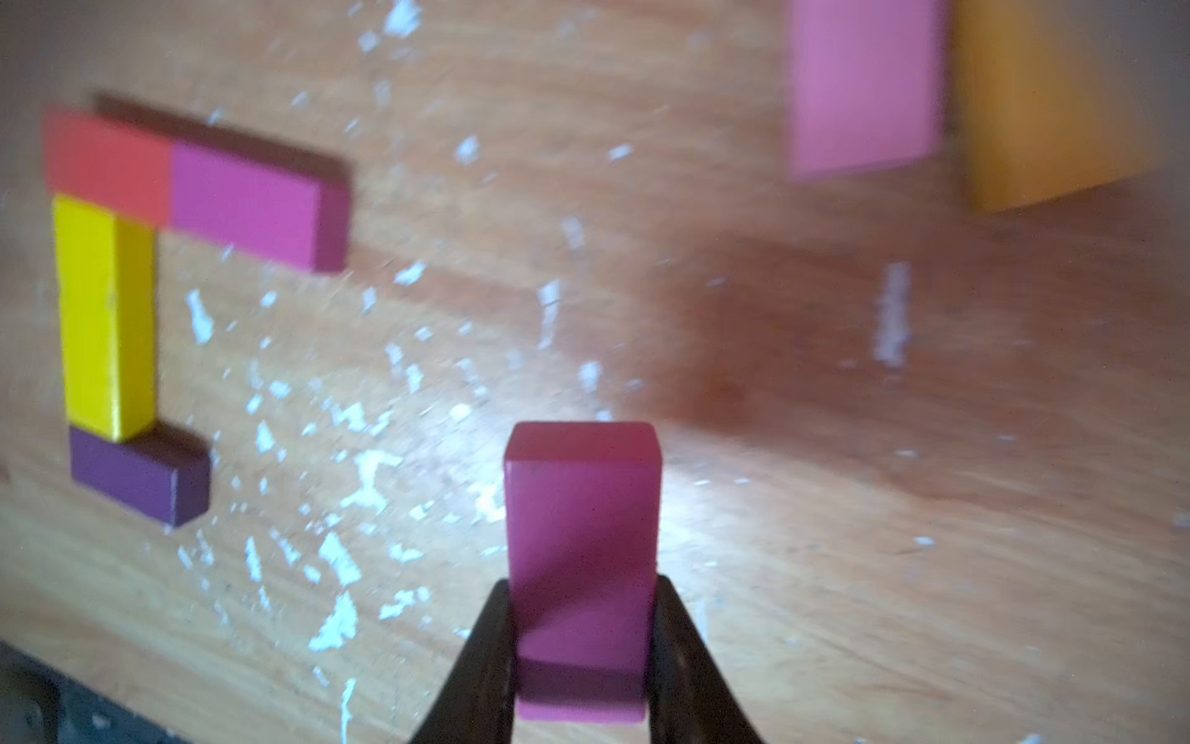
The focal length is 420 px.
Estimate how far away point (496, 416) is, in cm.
15.6
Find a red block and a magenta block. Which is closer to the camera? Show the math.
Red block: pixel (109, 163), depth ≈ 15.5 cm
Magenta block: pixel (580, 471), depth ≈ 7.7 cm
Comparison: 7.7 < 15.5
Closer to the camera: magenta block
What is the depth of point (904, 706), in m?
0.142
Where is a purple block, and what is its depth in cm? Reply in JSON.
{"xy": [150, 471], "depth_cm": 18.1}
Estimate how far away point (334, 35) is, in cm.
14.3
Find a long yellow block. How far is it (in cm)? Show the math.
Pixel: (105, 243)
Endpoints: (102, 209), (117, 441)
Apparent size = √((117 - 102)² + (441 - 209)²) = 232 px
True size ≈ 9.1 cm
Depth = focal length × true size / apparent size = 420 × 9.1 / 232 = 16.5 cm
